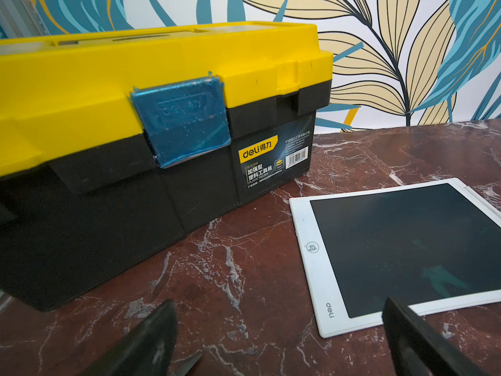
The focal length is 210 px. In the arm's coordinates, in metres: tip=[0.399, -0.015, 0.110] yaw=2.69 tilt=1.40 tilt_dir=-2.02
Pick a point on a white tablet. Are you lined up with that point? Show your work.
White tablet: pixel (417, 243)
Spot straight below the gripper: (280, 373)
Error right in the picture ≈ 0.150 m
Error up in the picture ≈ 0.103 m
Picture right, in the arm's axes = (cos(yaw), sin(yaw)) = (cos(2.69), sin(2.69)) = (-0.900, 0.436)
Picture up, in the arm's axes = (-sin(yaw), cos(yaw)) = (-0.436, -0.900)
Move = error right × picture right + error up × picture up = 0.150 × (-0.900, 0.436) + 0.103 × (-0.436, -0.900) = (-0.180, -0.027) m
Goal = tip + move = (0.399, -0.015) + (-0.180, -0.027) = (0.219, -0.042) m
Length of the move = √((-0.180)² + (-0.027)²) = 0.182 m
Lined up (within 0.02 m)? 0.182 ≥ 0.02, so no
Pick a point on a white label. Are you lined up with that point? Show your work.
White label: pixel (296, 157)
Spot straight below the gripper: (280, 373)
Error right in the picture ≈ 0.023 m
Error up in the picture ≈ 0.214 m
Picture right, in the arm's axes = (cos(yaw), sin(yaw)) = (cos(2.69), sin(2.69)) = (-0.900, 0.436)
Picture up, in the arm's axes = (-sin(yaw), cos(yaw)) = (-0.436, -0.900)
Move = error right × picture right + error up × picture up = 0.023 × (-0.900, 0.436) + 0.214 × (-0.436, -0.900) = (-0.114, -0.183) m
Goal = tip + move = (0.399, -0.015) + (-0.114, -0.183) = (0.285, -0.198) m
Length of the move = √((-0.114)² + (-0.183)²) = 0.216 m
Lined up (within 0.02 m)? 0.216 ≥ 0.02, so no
